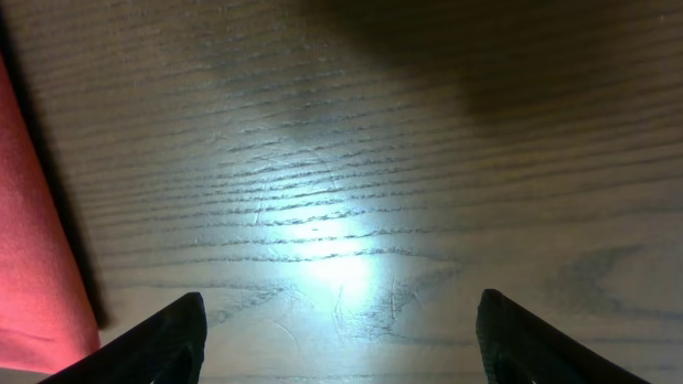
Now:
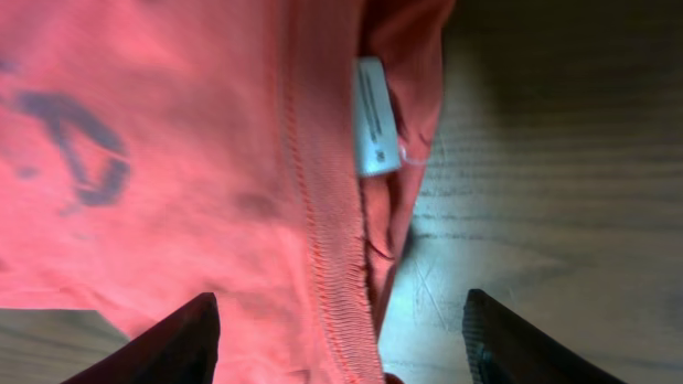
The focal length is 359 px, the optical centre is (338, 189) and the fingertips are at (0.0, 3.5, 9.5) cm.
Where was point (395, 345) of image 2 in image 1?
[325, 361]
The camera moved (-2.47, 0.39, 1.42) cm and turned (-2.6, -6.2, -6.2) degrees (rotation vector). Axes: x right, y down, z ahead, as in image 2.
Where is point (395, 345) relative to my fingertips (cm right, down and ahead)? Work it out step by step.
Same point in image 1: (325, 361)
Lens distortion: small
Corrected for the turn = (325, 361) rotated by (2.6, 6.2, 6.2) degrees = (346, 341)
Shift in x = 346 - 395 = -49 px
Pixels from centre = 346 - 338 = 8 px
Depth = (focal length × move right - pixels from centre × move ahead) / shift = (359 × (-2.47) - 8 × 1.42) / (-49) = (-886.73 - 11.36) / (-49) = -898.09 / (-49) = 18.3 cm
Right of the camera = (x - centre x) × depth / focal length = (395 - 338) × 18.3 / 359 = 2.9 cm
Down from the camera = (y - centre y) × depth / focal length = (345 - 189) × 18.3 / 359 = 8.0 cm
From the fingertips = (right, down, depth) - fingertips = (2.9, 8.0, 18.3) - (0.0, 3.5, 9.5) = (2.9, 4.5, 8.8) cm
Would the fingertips close on that exact spot? no
